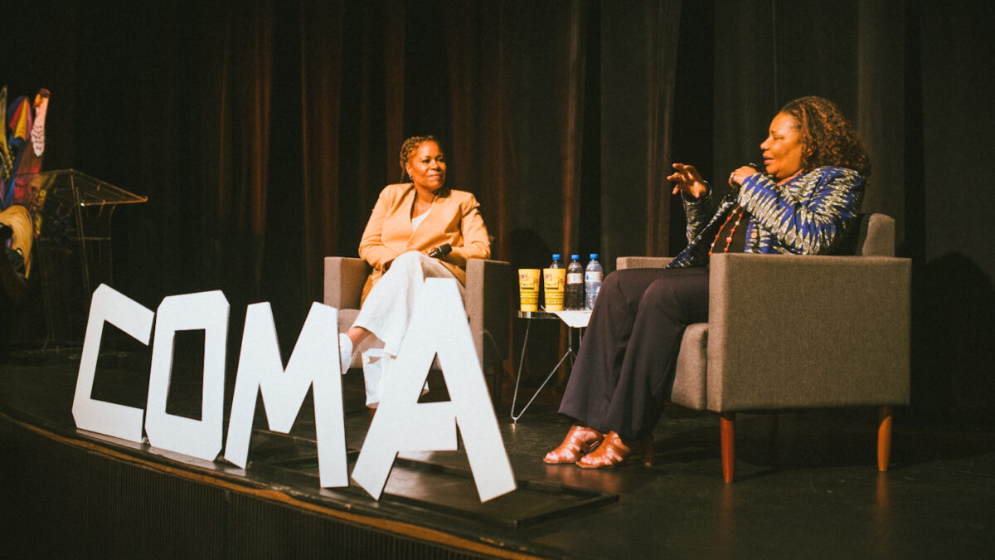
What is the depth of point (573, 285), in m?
3.021
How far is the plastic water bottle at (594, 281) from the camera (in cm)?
287.5
